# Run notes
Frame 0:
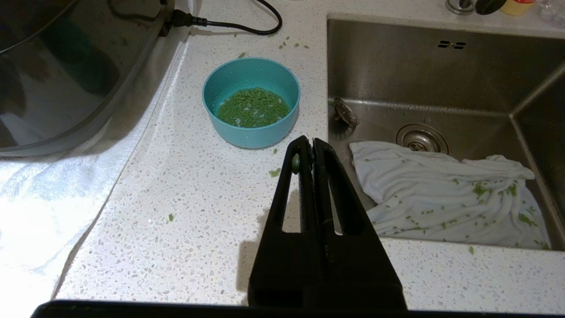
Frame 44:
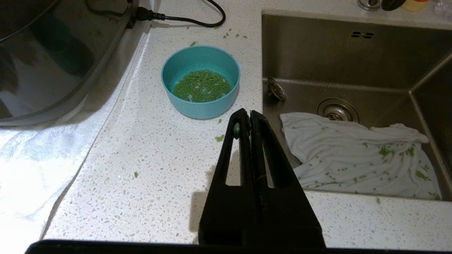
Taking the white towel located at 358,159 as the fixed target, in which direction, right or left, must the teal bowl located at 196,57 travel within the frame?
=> right
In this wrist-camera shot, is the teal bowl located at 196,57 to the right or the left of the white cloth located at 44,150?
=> right
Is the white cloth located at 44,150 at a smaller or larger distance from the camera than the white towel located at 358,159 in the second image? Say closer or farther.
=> closer
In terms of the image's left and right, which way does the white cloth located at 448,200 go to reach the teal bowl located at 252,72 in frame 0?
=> left
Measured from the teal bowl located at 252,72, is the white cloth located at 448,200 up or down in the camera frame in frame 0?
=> down
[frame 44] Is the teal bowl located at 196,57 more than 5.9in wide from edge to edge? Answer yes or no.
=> no
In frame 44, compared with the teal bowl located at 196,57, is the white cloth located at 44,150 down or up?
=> down
